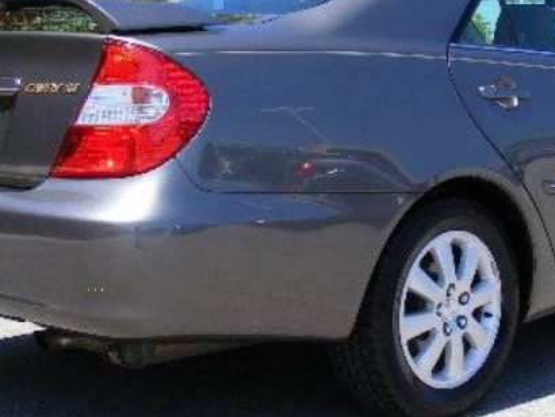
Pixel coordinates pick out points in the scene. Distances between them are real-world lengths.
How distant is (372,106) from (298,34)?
11.8 inches

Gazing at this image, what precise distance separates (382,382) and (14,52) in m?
1.43

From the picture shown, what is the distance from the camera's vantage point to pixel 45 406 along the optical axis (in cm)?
413

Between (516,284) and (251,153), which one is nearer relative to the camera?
(251,153)

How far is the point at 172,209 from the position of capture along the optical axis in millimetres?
3212

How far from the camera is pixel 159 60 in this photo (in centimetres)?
328

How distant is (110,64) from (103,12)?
0.48ft

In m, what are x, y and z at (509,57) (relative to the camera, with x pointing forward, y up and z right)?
(4.08, 0.50, 0.77)

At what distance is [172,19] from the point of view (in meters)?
3.42

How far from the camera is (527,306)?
13.8 feet

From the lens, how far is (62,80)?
3.38 metres

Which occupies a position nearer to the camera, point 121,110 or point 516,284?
point 121,110

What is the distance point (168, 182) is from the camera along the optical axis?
323 centimetres

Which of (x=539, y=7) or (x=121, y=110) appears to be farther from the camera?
(x=539, y=7)

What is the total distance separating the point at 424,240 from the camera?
12.3 ft

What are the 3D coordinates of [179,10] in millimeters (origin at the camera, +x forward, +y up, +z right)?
(3474, 550, -271)

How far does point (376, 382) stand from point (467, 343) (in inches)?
16.0

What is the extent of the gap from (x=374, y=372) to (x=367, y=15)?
42.4 inches

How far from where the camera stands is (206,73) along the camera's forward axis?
3306mm

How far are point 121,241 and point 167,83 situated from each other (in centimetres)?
43

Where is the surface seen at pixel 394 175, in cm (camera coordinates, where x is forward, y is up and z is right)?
(360, 10, 34)
